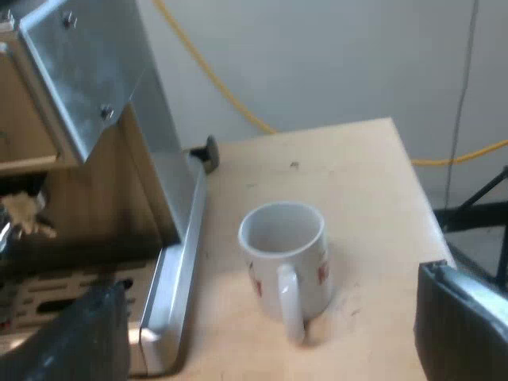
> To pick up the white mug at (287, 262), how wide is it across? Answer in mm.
75 millimetres
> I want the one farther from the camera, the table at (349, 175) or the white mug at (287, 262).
the table
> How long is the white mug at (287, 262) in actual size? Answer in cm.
13.8 centimetres
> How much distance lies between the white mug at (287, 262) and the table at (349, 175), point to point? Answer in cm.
27.4 centimetres
